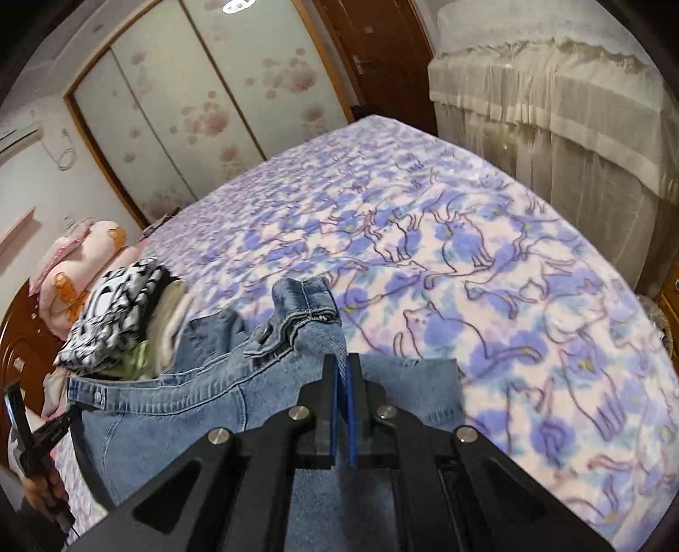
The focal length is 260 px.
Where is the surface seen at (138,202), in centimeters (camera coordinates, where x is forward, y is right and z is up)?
(178.3, -189.1, 84.7)

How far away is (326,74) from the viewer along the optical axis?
1.359m

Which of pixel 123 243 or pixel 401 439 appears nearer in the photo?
pixel 401 439

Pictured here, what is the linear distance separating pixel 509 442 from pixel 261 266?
465 mm

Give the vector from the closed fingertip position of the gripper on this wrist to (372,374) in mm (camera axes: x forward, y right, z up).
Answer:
(120, 30, -45)

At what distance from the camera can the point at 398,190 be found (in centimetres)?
47.4

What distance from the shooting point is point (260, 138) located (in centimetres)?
164.5

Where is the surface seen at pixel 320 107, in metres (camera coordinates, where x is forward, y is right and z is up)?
(1.539, -0.145, 1.346)

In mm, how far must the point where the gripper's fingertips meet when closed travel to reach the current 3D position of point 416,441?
69

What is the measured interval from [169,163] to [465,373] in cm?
237.0

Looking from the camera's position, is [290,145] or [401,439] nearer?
[401,439]

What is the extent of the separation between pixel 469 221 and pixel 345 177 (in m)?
0.380

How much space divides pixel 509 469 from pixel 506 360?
195 mm

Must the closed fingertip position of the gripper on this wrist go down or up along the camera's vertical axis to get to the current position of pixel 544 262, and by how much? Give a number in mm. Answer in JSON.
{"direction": "up", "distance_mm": 74}

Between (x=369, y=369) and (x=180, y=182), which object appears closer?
(x=369, y=369)

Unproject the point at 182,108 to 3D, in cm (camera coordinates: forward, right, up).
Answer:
(132.1, -119.8, 139.4)

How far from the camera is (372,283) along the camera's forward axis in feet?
1.099

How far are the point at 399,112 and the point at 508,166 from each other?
1.760 m

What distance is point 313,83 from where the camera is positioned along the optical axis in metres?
1.399

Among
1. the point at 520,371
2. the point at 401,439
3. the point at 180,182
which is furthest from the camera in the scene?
the point at 180,182

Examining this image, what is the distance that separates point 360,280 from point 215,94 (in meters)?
1.961

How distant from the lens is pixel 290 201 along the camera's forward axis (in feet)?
2.140

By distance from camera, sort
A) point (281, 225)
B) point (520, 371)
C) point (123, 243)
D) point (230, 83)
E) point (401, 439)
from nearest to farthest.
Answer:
1. point (401, 439)
2. point (520, 371)
3. point (281, 225)
4. point (123, 243)
5. point (230, 83)

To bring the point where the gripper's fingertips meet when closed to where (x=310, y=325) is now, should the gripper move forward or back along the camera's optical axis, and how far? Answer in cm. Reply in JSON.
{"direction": "forward", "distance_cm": 2.5}

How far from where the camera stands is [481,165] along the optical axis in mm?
418

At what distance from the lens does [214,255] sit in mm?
612

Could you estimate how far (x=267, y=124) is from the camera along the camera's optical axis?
1578mm
